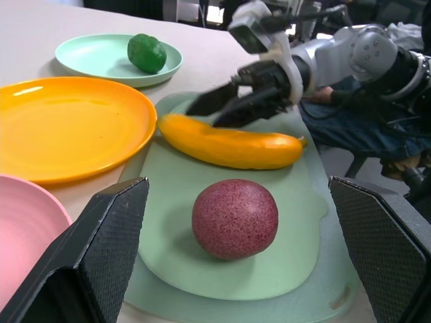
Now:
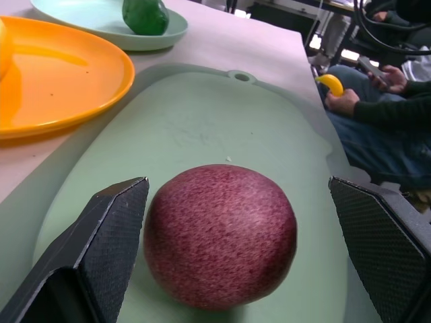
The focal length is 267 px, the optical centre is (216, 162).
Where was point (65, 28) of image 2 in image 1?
[92, 79]
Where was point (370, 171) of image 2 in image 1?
[352, 150]
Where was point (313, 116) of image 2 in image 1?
[287, 124]
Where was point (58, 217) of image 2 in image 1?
hidden
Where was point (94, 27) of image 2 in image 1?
[109, 71]
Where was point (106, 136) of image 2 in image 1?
[146, 164]
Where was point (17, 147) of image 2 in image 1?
[93, 180]
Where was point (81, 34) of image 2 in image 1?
[105, 83]
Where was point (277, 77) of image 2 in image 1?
hidden
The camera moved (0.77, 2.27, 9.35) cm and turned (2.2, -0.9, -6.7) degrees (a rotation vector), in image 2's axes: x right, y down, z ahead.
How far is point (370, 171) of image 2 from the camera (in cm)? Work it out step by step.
In image 1: (352, 150)
Lens distortion: small
Without the rotation = (352, 150) rotated by (-2.2, 0.9, 6.7) degrees = (357, 177)
Parallax in x = 357 - 370 = -13 px
Pixels from centre = 357 - 216 = 141 px
Depth = (focal length * move right - pixels from centre * move ahead) / parallax = (267 * 0.77 - 141 * 9.35) / (-13) = (205.59 - 1318.35) / (-13) = -1112.76 / (-13) = 85.6 cm
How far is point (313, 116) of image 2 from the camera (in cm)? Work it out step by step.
In image 1: (287, 124)
Lens distortion: small
Without the rotation = (287, 124) rotated by (-2.2, 0.9, 6.7) degrees = (295, 143)
Parallax in y = 143 - 116 = 27 px
Pixels from centre = 143 - 162 = -19 px
Depth = (focal length * move down - pixels from centre * move ahead) / parallax = (267 * 2.27 - (-19) * 9.35) / 27 = (606.09 - (-177.65)) / 27 = 783.74 / 27 = 29.0 cm
